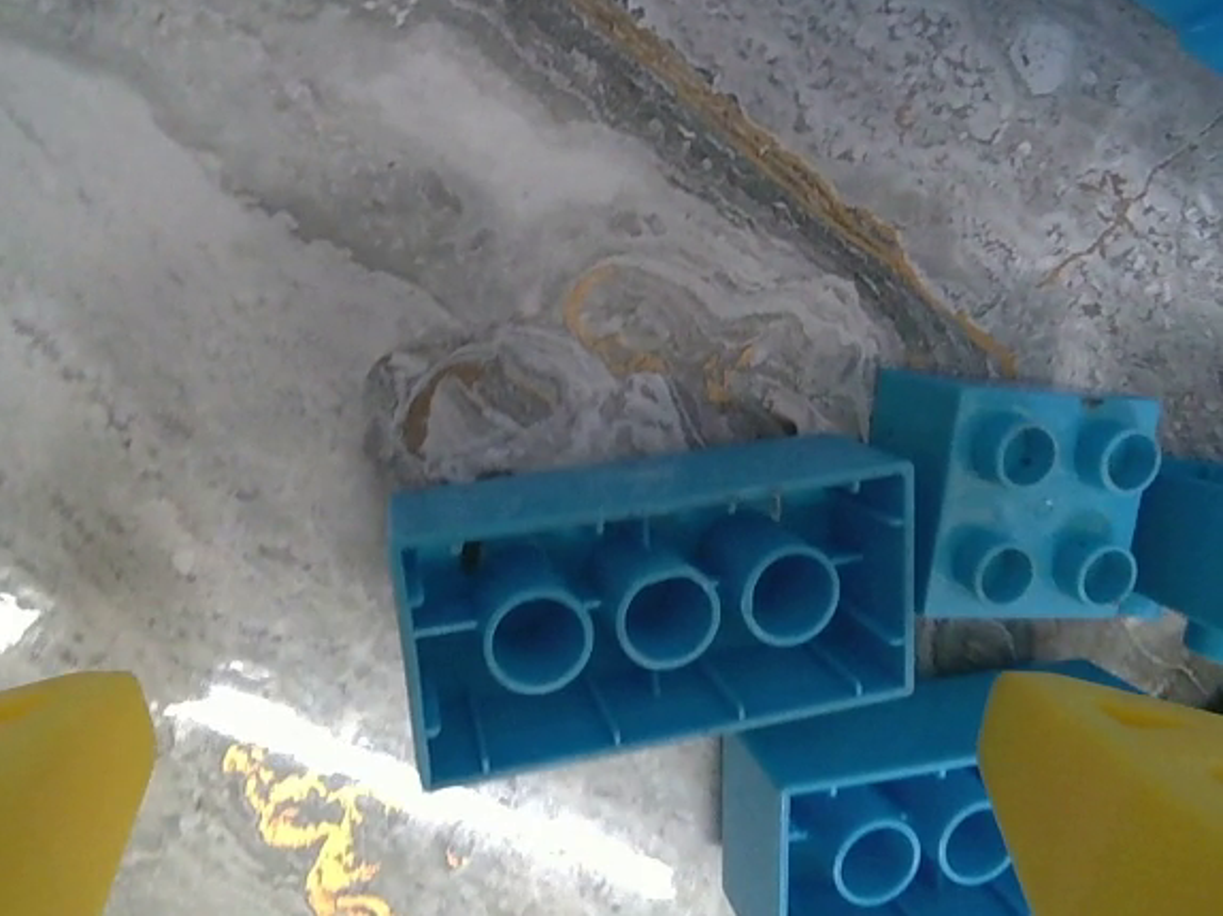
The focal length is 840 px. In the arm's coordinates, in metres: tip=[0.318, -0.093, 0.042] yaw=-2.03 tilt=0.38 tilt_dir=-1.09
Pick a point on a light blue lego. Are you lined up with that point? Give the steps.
Light blue lego: pixel (1177, 544)
Where the gripper would land: (550, 693)
Gap right in the picture ≈ 0.090 m
Gap up in the picture ≈ 0.011 m
Picture right, in the arm's axes = (cos(yaw), sin(yaw)) = (cos(-2.03), sin(-2.03)) = (-0.443, -0.896)
Picture up, in the arm's axes = (-sin(yaw), cos(yaw)) = (0.896, -0.443)
Move = gap right × picture right + gap up × picture up = 0.090 × (-0.443, -0.896) + 0.011 × (0.896, -0.443) = (-0.030, -0.086) m
New position = tip + move = (0.318, -0.093) + (-0.030, -0.086) = (0.288, -0.179) m
Length of the move = √((-0.030)² + (-0.086)²) = 0.091 m
Lined up (within 0.02 m)? 0.091 ≥ 0.02, so no
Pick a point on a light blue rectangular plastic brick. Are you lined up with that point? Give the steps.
Light blue rectangular plastic brick: pixel (855, 814)
Where the gripper would land: (550, 693)
Gap right in the picture ≈ 0.043 m
Gap up in the picture ≈ -0.023 m
Picture right, in the arm's axes = (cos(yaw), sin(yaw)) = (cos(-2.03), sin(-2.03)) = (-0.443, -0.896)
Picture up, in the arm's axes = (-sin(yaw), cos(yaw)) = (0.896, -0.443)
Move = gap right × picture right + gap up × picture up = 0.043 × (-0.443, -0.896) + (-0.023) × (0.896, -0.443) = (-0.040, -0.028) m
New position = tip + move = (0.318, -0.093) + (-0.040, -0.028) = (0.278, -0.121) m
Length of the move = √((-0.040)² + (-0.028)²) = 0.049 m
Lined up (within 0.02 m)? 0.049 ≥ 0.02, so no
